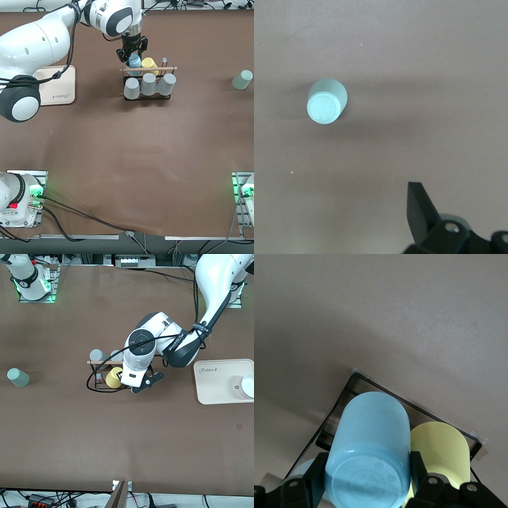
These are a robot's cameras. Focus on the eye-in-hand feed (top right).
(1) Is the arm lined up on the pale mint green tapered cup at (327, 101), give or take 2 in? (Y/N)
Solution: Y.
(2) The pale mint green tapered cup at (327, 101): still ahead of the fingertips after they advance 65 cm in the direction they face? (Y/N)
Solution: N.
